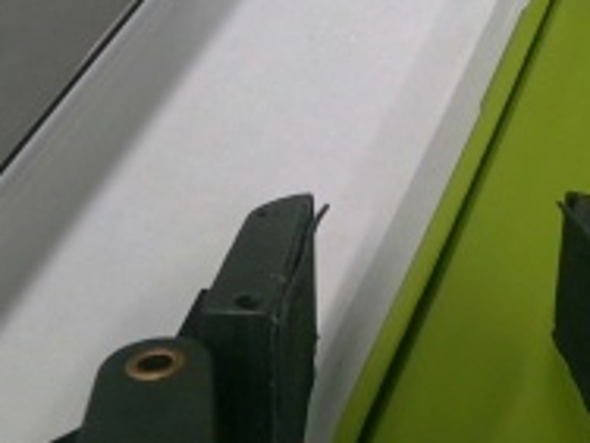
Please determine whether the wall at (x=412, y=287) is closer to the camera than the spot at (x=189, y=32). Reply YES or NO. YES
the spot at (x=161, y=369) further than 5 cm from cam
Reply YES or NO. YES
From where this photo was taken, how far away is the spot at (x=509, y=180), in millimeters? 132 mm
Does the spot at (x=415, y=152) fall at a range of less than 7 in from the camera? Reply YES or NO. YES
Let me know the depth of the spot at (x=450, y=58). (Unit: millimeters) 150 mm
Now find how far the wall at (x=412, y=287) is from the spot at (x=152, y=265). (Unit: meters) 0.051 m
